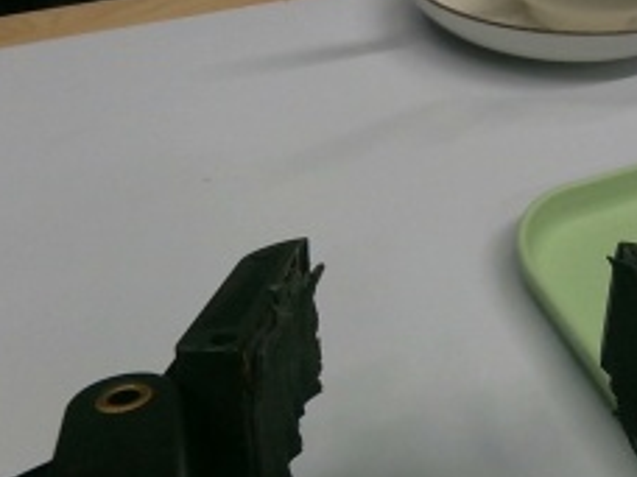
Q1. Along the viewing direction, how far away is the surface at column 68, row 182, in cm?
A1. 27.7 centimeters

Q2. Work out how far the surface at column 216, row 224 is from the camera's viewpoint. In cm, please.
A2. 24.7 centimeters

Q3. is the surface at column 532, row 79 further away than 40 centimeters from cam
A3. No

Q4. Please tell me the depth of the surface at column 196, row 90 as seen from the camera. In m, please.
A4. 0.322 meters

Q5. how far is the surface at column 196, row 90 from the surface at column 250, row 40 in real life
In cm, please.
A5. 5.4 centimeters

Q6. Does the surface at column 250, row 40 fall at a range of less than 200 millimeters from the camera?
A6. No

